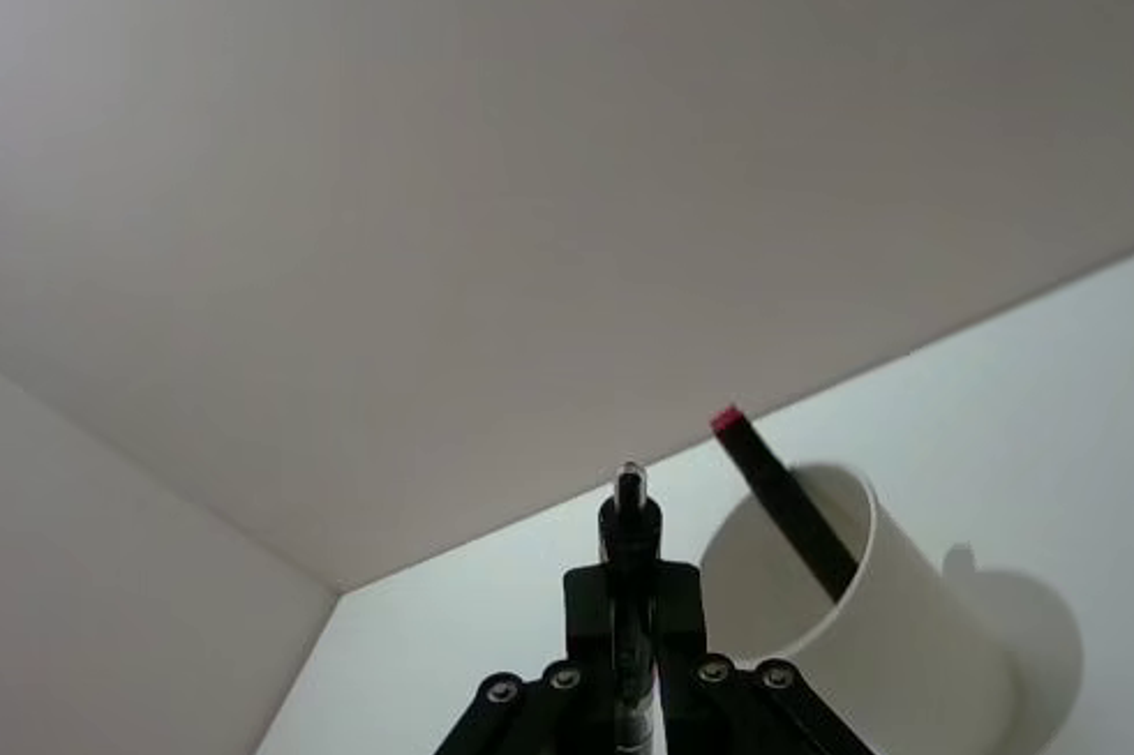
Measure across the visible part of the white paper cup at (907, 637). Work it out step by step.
Physical size ≈ 12.0 cm
Edges: (724, 524), (1015, 704)
Size in the image = √((1015 - 724)² + (704 - 524)²) = 342 px
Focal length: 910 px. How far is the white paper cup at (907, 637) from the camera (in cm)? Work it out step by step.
Depth = focal length · physical size / size in the image = 910 · 12.0 / 342 = 31.9 cm
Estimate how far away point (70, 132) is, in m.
0.599
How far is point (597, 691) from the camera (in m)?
0.145
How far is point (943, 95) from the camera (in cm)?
41.5
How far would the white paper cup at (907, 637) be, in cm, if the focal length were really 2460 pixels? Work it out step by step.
Depth = focal length · physical size / size in the image = 2460 · 12.0 / 342 = 86.3 cm
